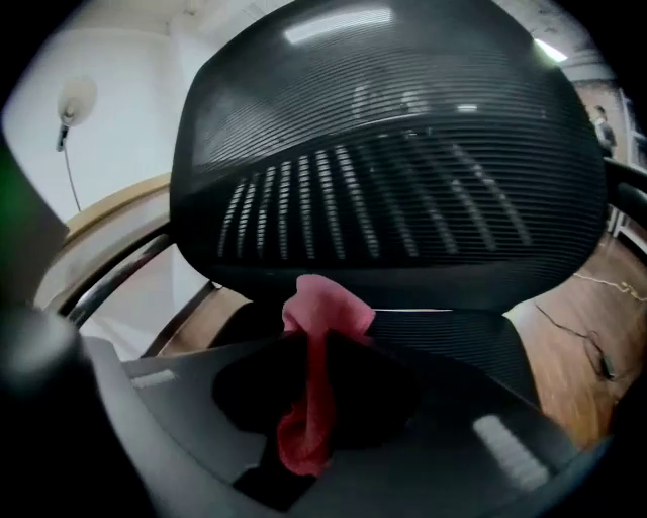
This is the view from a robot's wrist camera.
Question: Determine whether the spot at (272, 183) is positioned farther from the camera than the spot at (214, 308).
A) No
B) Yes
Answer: A

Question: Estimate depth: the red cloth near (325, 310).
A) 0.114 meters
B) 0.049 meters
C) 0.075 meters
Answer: A

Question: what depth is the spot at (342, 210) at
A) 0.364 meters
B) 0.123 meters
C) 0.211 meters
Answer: B

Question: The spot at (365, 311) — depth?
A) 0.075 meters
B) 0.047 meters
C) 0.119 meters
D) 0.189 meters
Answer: C

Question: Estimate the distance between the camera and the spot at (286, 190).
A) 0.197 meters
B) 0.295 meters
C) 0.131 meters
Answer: C

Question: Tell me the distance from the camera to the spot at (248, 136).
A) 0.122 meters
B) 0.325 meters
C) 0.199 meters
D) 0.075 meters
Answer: A

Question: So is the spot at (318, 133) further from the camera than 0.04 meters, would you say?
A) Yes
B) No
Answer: A

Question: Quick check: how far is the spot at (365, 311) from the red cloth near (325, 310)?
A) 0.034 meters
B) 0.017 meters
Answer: A

